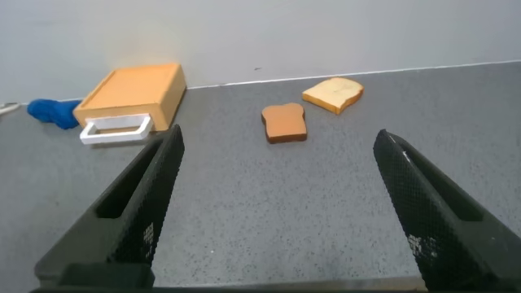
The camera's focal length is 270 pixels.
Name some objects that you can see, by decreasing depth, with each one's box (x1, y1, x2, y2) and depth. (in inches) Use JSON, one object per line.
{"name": "blue cloth", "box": [27, 99, 81, 129], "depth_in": 26.5}
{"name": "yellow bread slice", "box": [303, 77, 364, 115], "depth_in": 25.0}
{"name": "orange box with white handle", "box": [73, 63, 186, 144], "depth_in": 22.4}
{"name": "brown toy bread slice", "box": [262, 103, 307, 143], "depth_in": 22.1}

